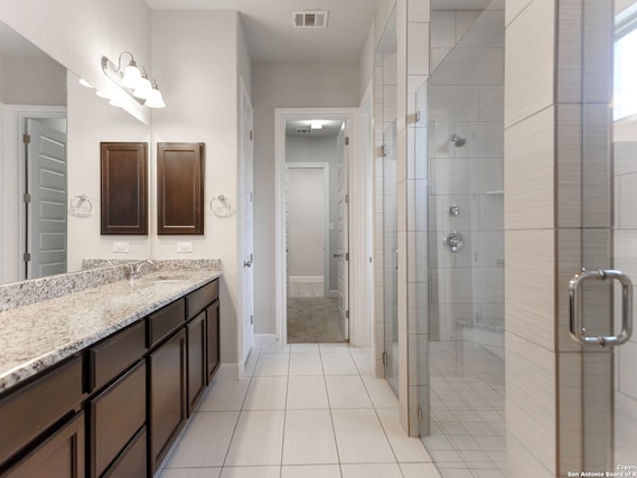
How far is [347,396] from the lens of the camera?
8.27ft

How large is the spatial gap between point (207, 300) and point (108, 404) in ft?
4.16

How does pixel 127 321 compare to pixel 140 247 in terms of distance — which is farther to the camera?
pixel 140 247

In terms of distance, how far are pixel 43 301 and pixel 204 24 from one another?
7.44 ft

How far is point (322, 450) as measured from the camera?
1882mm

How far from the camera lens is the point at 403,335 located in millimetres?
2077

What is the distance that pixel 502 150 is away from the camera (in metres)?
1.22

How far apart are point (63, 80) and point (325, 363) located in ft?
8.79

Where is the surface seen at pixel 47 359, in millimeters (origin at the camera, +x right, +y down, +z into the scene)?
(-630, 281, 827)

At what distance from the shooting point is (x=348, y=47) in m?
3.38

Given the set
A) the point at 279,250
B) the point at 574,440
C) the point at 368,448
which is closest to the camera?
the point at 574,440

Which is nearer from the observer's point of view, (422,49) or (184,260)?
(422,49)

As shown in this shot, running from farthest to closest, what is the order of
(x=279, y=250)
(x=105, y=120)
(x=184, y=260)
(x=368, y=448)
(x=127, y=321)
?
1. (x=279, y=250)
2. (x=184, y=260)
3. (x=105, y=120)
4. (x=368, y=448)
5. (x=127, y=321)

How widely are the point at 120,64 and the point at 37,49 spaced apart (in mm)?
813

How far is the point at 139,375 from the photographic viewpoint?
1379 millimetres

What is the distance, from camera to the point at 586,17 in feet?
2.83

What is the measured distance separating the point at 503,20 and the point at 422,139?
836 millimetres

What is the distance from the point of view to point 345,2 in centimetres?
275

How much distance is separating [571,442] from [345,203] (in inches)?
116

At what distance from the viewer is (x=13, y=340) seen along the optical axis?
3.14 feet

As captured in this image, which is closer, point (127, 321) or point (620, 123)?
point (620, 123)

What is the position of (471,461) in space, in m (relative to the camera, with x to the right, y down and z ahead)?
(0.61, 0.89, 1.49)

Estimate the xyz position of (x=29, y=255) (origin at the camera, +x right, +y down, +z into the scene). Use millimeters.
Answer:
(-1256, 73, 1545)
